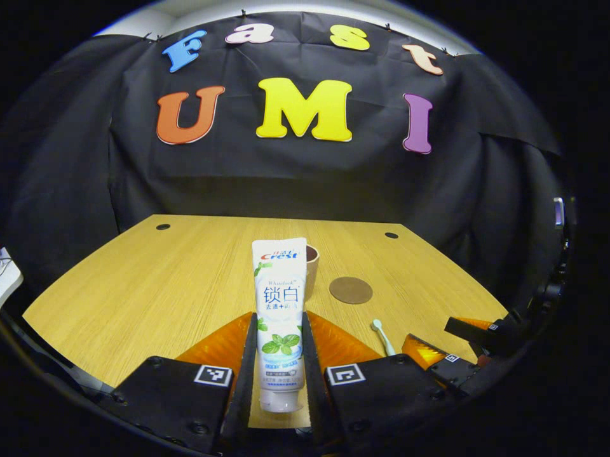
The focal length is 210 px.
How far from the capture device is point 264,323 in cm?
10.5

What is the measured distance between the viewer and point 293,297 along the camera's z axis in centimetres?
11.1

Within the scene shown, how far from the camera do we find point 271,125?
0.60 meters

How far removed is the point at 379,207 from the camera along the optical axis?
0.78m

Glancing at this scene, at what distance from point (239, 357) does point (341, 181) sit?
716 millimetres

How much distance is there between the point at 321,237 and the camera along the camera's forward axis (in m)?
0.61

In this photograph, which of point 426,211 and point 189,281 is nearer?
point 189,281

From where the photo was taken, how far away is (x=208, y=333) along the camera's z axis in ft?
0.77

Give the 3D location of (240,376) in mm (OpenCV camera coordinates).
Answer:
(-24, 69, 59)

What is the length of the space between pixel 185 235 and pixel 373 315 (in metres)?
0.55

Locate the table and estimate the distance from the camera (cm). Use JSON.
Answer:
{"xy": [162, 292], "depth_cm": 29.1}

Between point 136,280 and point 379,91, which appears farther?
point 379,91

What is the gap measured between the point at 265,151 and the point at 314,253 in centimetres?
48.3

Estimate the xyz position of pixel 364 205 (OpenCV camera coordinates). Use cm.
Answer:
(23.6, -10.1, 77.3)

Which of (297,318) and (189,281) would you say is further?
(189,281)

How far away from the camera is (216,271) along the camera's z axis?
390mm

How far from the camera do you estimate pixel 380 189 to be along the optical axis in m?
0.74

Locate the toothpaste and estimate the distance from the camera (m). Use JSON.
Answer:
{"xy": [279, 304], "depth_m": 0.109}

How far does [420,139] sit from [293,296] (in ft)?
2.75
